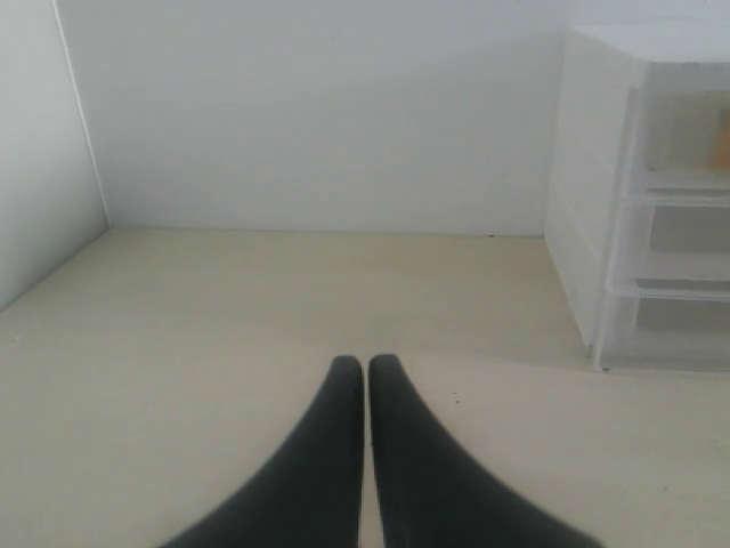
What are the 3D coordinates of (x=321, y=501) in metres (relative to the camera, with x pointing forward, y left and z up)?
(0.066, 0.005, -0.030)

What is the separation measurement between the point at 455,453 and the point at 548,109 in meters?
0.580

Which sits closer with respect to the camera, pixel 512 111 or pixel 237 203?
pixel 512 111

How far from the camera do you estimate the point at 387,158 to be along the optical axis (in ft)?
2.121

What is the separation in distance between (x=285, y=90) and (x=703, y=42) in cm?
39.6

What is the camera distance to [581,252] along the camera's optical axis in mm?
500

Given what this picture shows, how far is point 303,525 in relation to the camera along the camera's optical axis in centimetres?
6.1

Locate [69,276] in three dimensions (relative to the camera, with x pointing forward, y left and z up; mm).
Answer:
(622, 322, -31)

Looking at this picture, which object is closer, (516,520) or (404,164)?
(516,520)

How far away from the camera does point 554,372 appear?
0.448m

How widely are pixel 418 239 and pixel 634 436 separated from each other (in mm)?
347

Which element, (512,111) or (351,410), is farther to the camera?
(512,111)

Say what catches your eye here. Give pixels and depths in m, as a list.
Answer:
- side wall (40, 150): 0.613 m
- white wall (321, 114): 0.633 m

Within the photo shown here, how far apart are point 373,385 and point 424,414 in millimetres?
17

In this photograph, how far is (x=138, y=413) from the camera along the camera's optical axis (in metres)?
0.419

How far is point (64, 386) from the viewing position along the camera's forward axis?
45.1 centimetres

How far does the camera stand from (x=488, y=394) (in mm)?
426

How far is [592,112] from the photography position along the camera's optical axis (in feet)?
1.530
